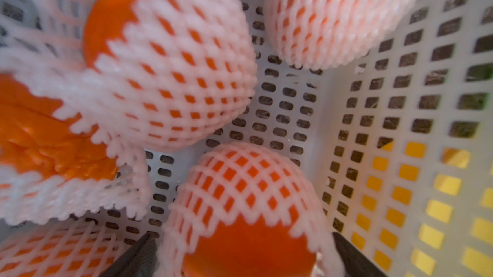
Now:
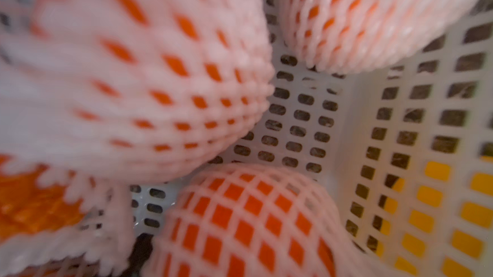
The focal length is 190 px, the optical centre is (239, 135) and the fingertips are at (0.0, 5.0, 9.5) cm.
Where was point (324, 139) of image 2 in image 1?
[305, 125]
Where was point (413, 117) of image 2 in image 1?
[371, 104]
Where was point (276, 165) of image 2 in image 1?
[265, 147]
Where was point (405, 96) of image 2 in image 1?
[366, 87]
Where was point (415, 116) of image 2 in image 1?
[372, 103]
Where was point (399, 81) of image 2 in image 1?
[363, 74]
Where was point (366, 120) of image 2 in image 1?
[338, 109]
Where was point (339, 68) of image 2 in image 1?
[311, 65]
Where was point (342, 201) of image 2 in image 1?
[320, 177]
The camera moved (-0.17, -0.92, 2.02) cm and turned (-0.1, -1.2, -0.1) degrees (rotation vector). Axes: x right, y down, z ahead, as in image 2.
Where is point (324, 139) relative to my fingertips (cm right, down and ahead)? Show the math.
In image 1: (305, 125)
Lens distortion: small
With the camera's turn undone = (305, 125) rotated by (0.1, 1.2, 0.1) degrees = (310, 125)
Disparity in x = 310 − 324 = -14 px
Pixels from centre = 310 − 239 = 71 px
Depth = (focal length × move right − pixels from centre × move ahead) / disparity = (190 × (-0.17) − 71 × 2.02) / (-14) = (-32.3 − 143.42) / (-14) = -175.72 / (-14) = 12.6 cm
Right of the camera = (x − centre x) × depth / focal length = (324 − 239) × 12.6 / 190 = 5.6 cm
Down from the camera = (y − centre y) × depth / focal length = (139 − 135) × 12.6 / 190 = 0.3 cm
Offset = (right, down, depth) − fingertips = (5.6, 0.3, 12.6) − (0.0, 5.0, 9.5) = (5.6, -4.7, 3.1) cm
Between the fingers? no
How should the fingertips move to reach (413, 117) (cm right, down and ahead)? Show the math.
In image 1: (371, 104)
Lens distortion: small
With the camera's turn undone = (371, 104) rotated by (0.1, 1.2, 0.1) degrees = (377, 103)
Disparity in x = 377 − 413 = -36 px
Pixels from centre = 377 − 239 = 138 px
Depth = (focal length × move right − pixels from centre × move ahead) / disparity = (190 × (-0.17) − 138 × 2.02) / (-36) = (-32.3 − 278.76) / (-36) = -311.06 / (-36) = 8.6 cm
Right of the camera = (x − centre x) × depth / focal length = (413 − 239) × 8.6 / 190 = 7.9 cm
Down from the camera = (y − centre y) × depth / focal length = (117 − 135) × 8.6 / 190 = -0.8 cm
Offset = (right, down, depth) − fingertips = (7.9, -0.8, 8.6) − (0.0, 5.0, 9.5) = (7.9, -5.8, -0.9) cm
Between the fingers? no
